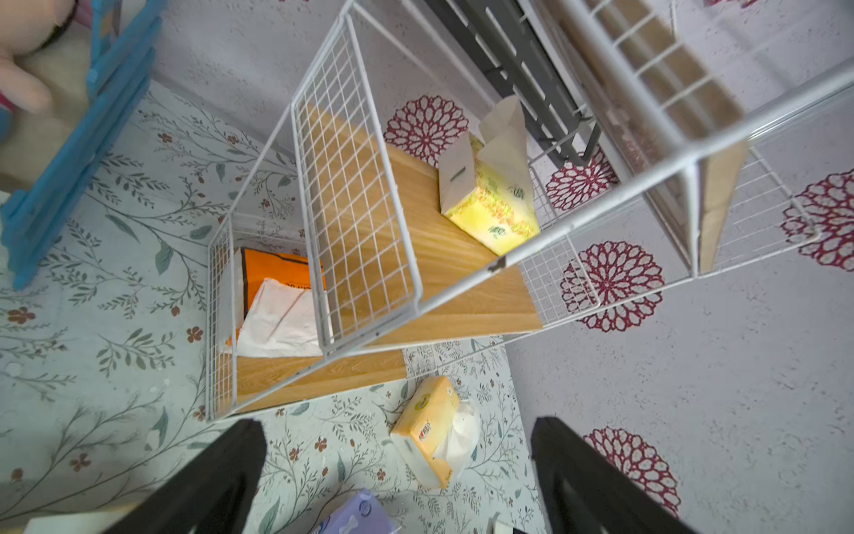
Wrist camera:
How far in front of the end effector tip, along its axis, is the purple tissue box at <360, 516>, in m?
0.118 m

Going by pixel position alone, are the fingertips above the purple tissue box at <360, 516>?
yes

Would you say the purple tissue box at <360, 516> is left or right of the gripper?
left

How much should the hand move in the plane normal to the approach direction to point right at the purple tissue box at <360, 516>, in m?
left by 0.051 m; down by 0.300 m

